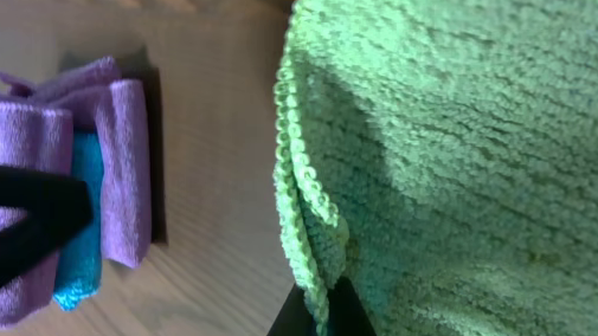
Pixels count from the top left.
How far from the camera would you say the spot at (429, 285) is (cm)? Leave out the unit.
14.3

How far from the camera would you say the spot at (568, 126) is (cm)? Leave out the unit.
12.2

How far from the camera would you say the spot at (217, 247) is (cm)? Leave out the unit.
23.3

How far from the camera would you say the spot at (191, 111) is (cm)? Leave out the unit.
23.7

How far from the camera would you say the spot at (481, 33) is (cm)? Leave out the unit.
12.9

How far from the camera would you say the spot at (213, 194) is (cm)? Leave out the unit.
23.1

